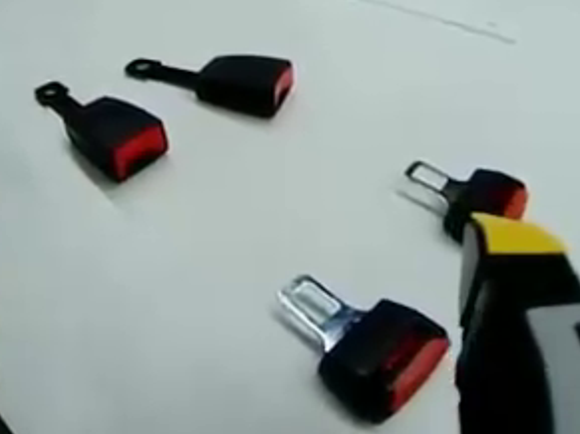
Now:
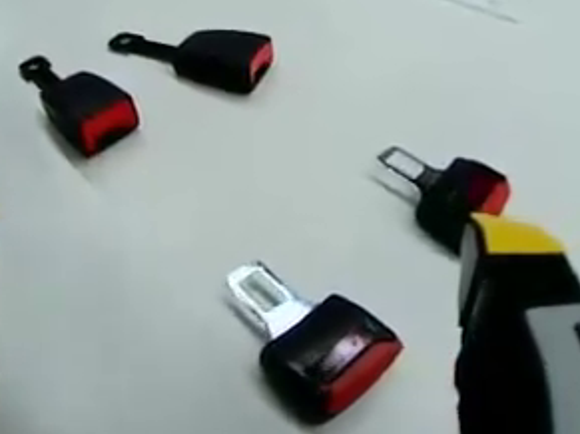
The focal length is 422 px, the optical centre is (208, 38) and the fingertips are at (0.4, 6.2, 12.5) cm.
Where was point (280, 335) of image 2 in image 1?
[336, 342]
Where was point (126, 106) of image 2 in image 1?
[156, 131]
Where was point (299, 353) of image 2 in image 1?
[359, 357]
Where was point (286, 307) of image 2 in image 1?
[336, 316]
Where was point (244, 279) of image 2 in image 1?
[293, 293]
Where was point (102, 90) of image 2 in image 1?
[130, 115]
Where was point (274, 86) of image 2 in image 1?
[295, 109]
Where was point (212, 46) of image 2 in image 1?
[234, 71]
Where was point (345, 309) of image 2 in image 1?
[400, 314]
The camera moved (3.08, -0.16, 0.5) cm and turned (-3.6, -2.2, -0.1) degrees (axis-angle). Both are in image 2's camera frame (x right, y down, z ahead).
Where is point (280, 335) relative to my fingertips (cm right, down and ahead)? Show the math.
Match in image 1: (336, 342)
Lens distortion: too large to triangulate
Depth by eye ≈ 13.8 cm
Right of the camera ≈ 2.9 cm
Down from the camera ≈ 12.1 cm
From the fingertips = (right, down, depth) - fingertips = (2.9, 12.1, 13.8) - (0.4, 6.2, 12.5) = (2.5, 5.9, 1.3) cm
Between the fingers? no
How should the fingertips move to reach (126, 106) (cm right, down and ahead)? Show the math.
Match in image 1: (156, 131)
Lens distortion: small
Without the rotation = (156, 131) rotated by (3.6, 2.2, 0.1) degrees = (173, 103)
Disparity in x = 173 - 126 = 47 px
Pixels from centre = 173 - 208 = -35 px
Depth = (focal length · move right - pixels from centre · move ahead) / disparity = (422 · 3.08 - (-35) · 0.5) / 47 = (1299.76 - (-17.5)) / 47 = 1317.26 / 47 = 28.0 cm
Right of the camera ≈ -5.6 cm
Down from the camera ≈ 4.6 cm
From the fingertips = (right, down, depth) - fingertips = (-5.6, 4.6, 28.0) - (0.4, 6.2, 12.5) = (-6.0, -1.6, 15.5) cm
Between the fingers? no
